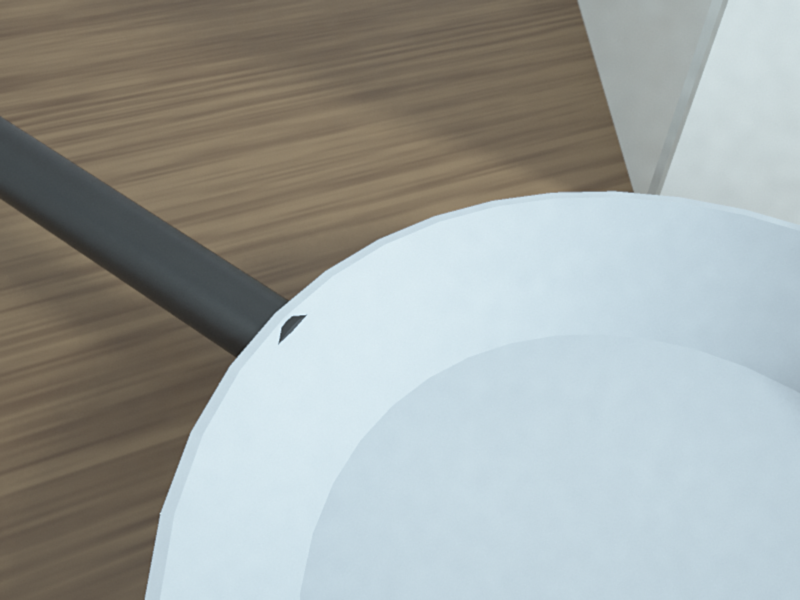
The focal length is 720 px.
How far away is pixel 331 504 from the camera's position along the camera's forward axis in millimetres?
203

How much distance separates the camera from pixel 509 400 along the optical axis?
0.229 metres

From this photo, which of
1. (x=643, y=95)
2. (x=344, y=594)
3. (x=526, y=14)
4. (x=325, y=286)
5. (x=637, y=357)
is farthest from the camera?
(x=526, y=14)

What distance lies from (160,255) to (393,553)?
4.13 inches

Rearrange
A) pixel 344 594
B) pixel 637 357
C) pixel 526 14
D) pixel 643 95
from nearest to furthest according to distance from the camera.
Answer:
pixel 344 594 → pixel 637 357 → pixel 643 95 → pixel 526 14

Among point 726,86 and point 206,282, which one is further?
point 726,86

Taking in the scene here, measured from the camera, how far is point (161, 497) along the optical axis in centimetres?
20.8

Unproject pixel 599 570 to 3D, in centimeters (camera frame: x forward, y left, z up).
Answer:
(19.1, -5.3, -7.2)

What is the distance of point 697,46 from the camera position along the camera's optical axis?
9.80 inches

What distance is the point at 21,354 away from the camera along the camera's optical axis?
0.798 ft

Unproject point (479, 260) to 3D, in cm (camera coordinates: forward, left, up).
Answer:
(23.4, -2.6, 1.3)

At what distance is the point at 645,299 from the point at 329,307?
11.1 centimetres

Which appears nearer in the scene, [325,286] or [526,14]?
[325,286]

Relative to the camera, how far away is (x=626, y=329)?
0.248 metres

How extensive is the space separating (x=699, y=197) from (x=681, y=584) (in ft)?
0.527

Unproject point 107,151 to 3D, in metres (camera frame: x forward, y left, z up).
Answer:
(0.326, 0.132, 0.067)

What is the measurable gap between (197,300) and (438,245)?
7.6cm

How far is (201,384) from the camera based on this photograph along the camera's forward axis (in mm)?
236

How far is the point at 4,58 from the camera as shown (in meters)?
0.382

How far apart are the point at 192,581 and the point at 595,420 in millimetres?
129

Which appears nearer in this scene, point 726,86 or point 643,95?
point 726,86

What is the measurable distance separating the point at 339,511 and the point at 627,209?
0.437 ft

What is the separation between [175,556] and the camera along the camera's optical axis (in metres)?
0.151
